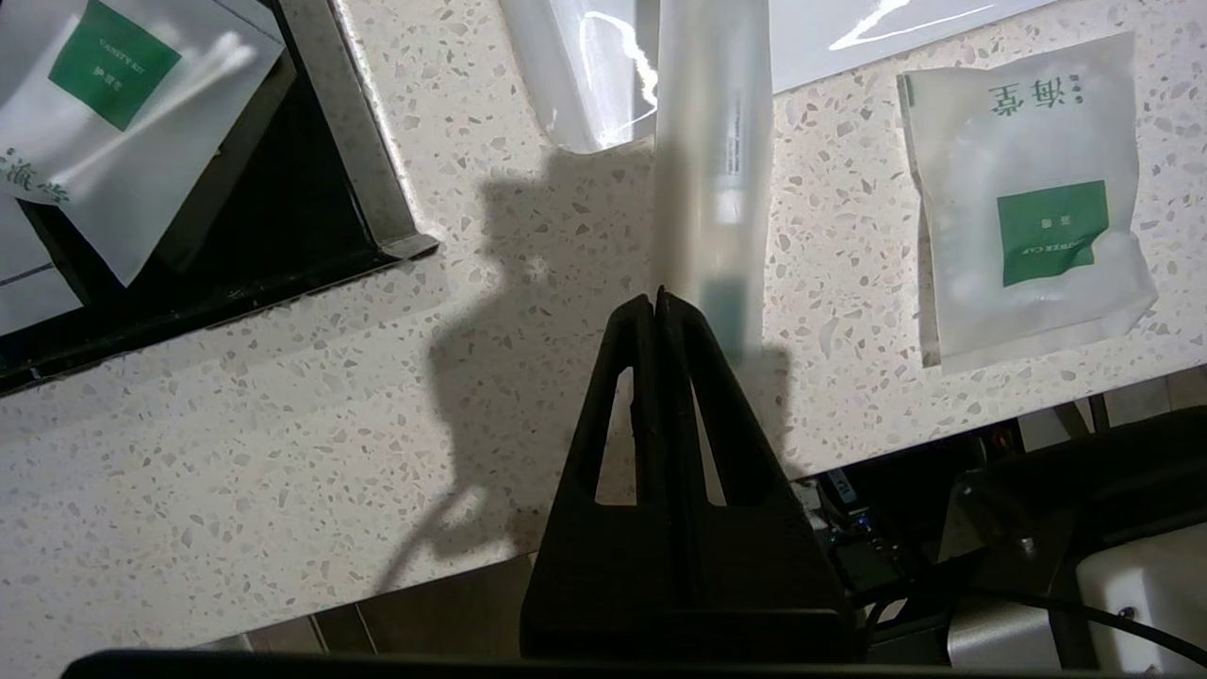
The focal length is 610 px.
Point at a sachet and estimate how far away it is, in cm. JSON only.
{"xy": [1027, 202], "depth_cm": 17.9}
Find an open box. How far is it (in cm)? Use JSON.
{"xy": [369, 179], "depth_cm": 17.6}
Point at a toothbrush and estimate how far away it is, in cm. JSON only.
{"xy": [714, 160], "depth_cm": 18.7}
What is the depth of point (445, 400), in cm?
21.7
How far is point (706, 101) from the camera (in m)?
0.18
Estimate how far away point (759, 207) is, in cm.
19.4
